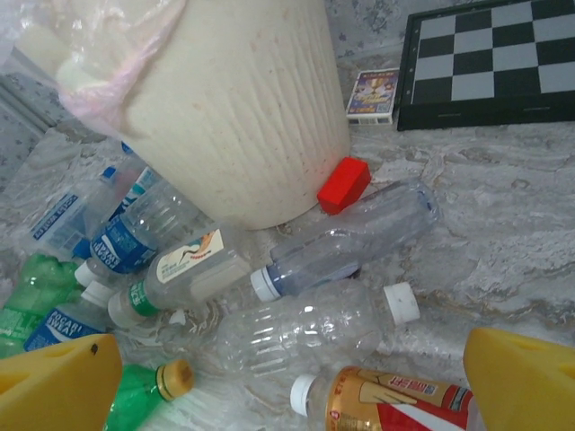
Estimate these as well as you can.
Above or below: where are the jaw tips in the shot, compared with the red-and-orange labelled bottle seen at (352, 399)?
In the shot, the jaw tips are above the red-and-orange labelled bottle seen at (352, 399).
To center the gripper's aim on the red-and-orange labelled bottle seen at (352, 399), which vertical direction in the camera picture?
Needs to go down.
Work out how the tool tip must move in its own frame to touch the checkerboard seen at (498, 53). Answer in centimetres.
The gripper should go 23.1 centimeters right, 7.1 centimeters up and 35.1 centimeters forward.
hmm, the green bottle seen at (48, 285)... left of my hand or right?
Pretty sure it's left.
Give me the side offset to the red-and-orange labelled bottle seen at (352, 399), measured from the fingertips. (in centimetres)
4.2 centimeters right, roughly.
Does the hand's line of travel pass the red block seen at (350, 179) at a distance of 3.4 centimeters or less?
no
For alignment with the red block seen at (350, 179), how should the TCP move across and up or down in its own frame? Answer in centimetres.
Aligning the claw with the red block seen at (350, 179) in the gripper's own frame takes 6.5 centimeters right and 5.1 centimeters down.
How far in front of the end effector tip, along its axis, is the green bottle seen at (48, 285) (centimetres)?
27.5 centimeters more.
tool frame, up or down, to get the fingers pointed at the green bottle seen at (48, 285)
It's down in the gripper's frame.
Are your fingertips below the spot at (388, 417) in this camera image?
No.
